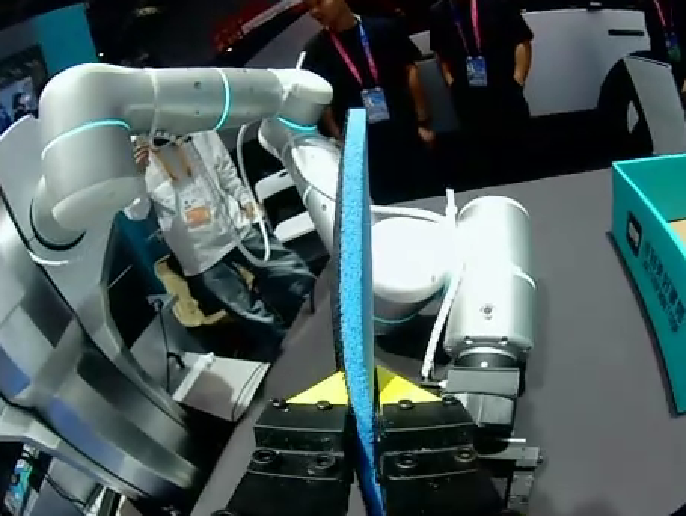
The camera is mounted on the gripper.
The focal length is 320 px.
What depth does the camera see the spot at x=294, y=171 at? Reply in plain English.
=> The distance from the camera to the spot at x=294, y=171 is 51.3cm.
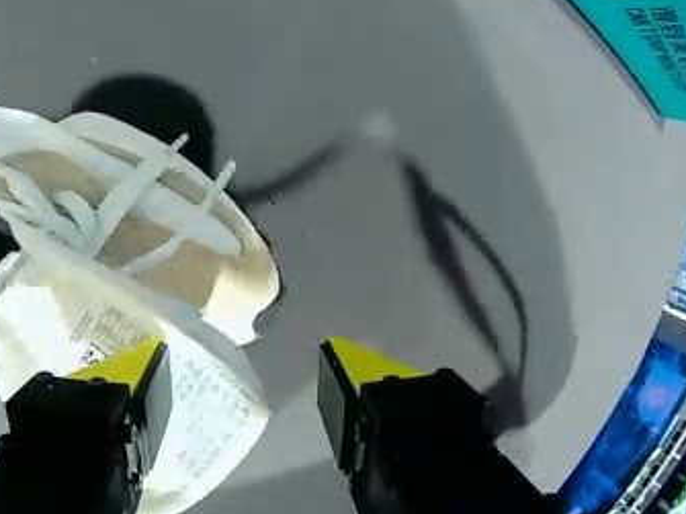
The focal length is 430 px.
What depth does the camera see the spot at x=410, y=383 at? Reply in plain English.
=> The distance from the camera to the spot at x=410, y=383 is 10.2cm.
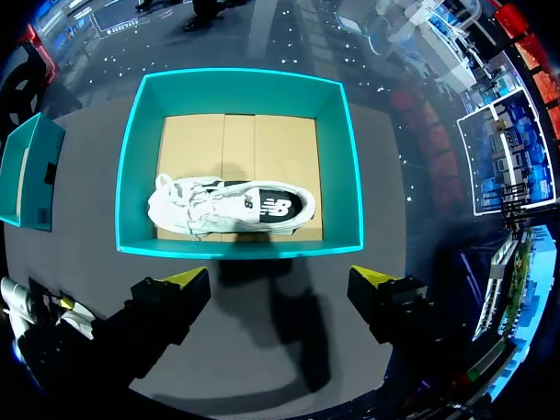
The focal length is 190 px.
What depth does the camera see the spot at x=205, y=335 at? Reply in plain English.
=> The distance from the camera to the spot at x=205, y=335 is 33.9cm.
